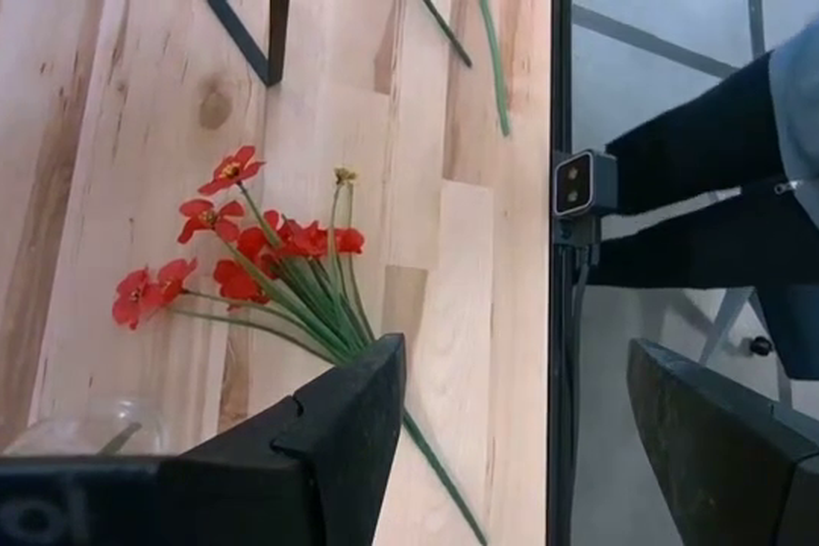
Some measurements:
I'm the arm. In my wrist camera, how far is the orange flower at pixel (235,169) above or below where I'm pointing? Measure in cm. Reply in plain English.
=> Approximately 2.1 cm up.
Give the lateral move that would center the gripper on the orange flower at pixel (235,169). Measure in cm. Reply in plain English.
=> Roughly 14.0 cm left for the orange flower at pixel (235,169).
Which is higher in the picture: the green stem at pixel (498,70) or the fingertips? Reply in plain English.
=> In the picture, the green stem at pixel (498,70) appears higher than the fingertips.
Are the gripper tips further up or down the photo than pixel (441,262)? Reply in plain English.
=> The gripper tips are further down in the photo.
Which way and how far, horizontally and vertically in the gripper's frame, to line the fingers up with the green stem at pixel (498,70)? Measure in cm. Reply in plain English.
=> The sideways and vertical offset from the gripper's axis to the green stem at pixel (498,70) is 0.4 cm right and 7.8 cm up.
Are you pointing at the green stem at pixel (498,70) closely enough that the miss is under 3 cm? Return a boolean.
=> False
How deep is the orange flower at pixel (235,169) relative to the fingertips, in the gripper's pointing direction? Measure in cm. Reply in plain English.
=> It's 16.6 cm.
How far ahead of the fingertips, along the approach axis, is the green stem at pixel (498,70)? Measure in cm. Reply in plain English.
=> Estimated 34.1 cm.
